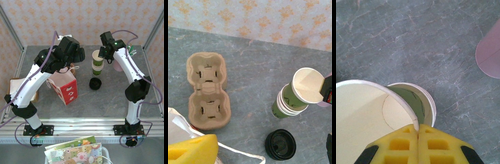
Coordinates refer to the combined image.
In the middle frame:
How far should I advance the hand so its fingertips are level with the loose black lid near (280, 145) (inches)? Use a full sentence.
Along where the gripper points, the separation between its tips and the loose black lid near (280, 145) is 10 inches.
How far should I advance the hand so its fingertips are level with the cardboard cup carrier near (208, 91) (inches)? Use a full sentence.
Along where the gripper points, the separation between its tips and the cardboard cup carrier near (208, 91) is 11 inches.
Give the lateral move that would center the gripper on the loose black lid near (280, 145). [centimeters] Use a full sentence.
For the fingers to line up with the loose black lid near (280, 145), the hand should shift 3 centimeters right.
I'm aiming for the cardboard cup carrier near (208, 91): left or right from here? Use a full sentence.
To grasp the cardboard cup carrier near (208, 91), the jaws have to slide left.
